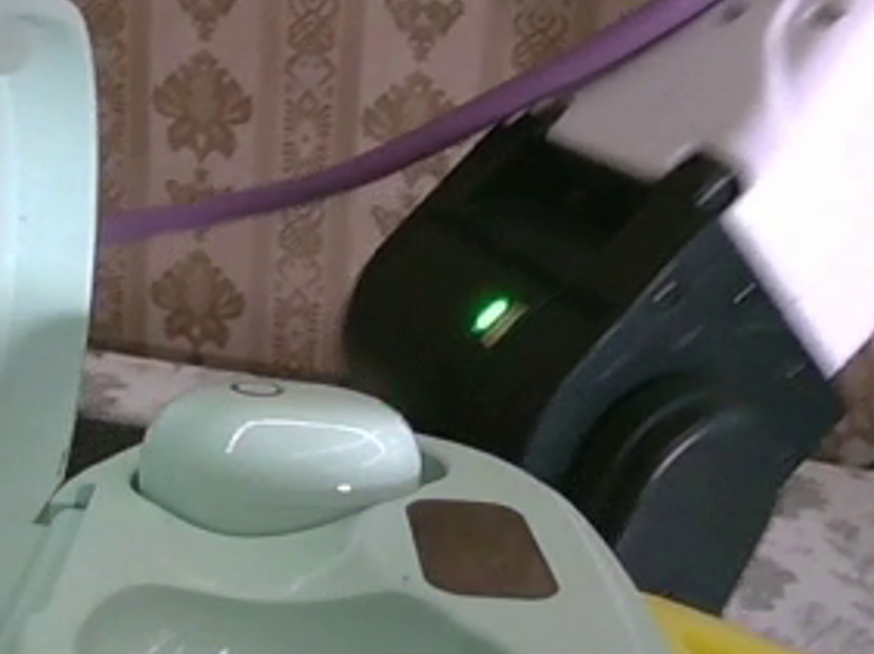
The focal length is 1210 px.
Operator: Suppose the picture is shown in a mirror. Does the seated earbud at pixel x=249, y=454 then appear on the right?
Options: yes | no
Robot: yes
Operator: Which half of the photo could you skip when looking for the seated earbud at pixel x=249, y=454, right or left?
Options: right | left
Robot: right
